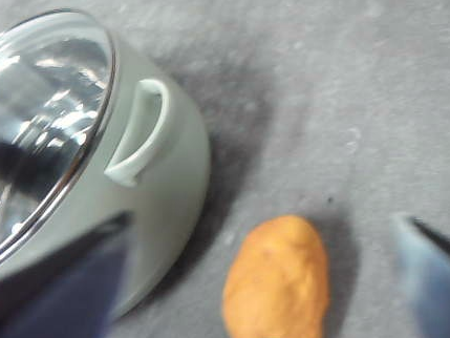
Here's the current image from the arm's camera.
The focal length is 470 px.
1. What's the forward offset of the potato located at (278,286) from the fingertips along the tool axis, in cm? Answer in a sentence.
Along where the gripper points, the separation between its tips and the potato located at (278,286) is 11.3 centimeters.
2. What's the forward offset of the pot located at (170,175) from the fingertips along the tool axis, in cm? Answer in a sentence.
Along where the gripper points, the separation between its tips and the pot located at (170,175) is 19.4 centimeters.
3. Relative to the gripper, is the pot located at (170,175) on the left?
yep
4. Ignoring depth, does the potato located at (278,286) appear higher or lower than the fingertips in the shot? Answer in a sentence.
The potato located at (278,286) is lower in the shot.
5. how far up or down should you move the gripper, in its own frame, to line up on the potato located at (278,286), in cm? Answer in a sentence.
In the gripper's frame, the vertical correction needed to align with the potato located at (278,286) is 11.5 centimeters down.
